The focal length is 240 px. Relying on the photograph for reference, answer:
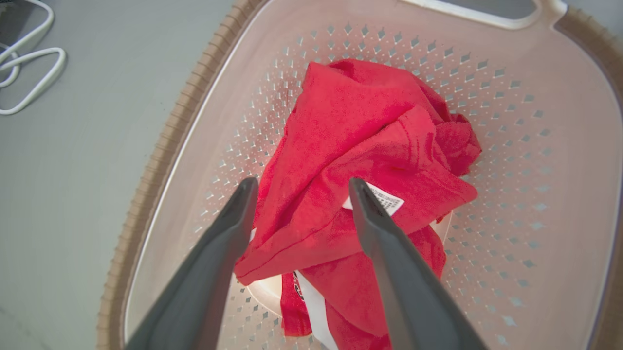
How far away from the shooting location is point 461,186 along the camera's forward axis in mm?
156

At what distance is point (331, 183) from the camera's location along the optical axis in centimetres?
15.9

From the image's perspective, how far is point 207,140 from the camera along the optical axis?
0.169 metres

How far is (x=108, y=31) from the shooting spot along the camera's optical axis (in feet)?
1.091

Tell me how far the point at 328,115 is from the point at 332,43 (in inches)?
2.67

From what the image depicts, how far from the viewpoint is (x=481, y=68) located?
16.4 cm

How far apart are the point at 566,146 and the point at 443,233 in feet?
0.387

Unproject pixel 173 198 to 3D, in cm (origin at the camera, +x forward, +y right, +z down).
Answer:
(15.6, -9.3, 2.1)

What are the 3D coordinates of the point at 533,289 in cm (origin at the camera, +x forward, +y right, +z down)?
(12.4, 12.2, 6.8)

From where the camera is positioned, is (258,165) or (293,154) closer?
(293,154)

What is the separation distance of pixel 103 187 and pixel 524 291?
433 mm

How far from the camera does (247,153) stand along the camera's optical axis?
224 mm

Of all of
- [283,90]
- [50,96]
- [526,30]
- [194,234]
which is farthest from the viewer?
[50,96]

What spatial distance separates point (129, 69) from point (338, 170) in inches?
13.65

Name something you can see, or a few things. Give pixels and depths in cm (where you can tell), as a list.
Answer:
- clothing (360,146): 16.1 cm
- small white label (384,199)

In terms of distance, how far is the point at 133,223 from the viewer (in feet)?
0.436

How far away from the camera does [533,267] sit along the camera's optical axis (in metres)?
0.129

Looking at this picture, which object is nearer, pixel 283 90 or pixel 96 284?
pixel 283 90
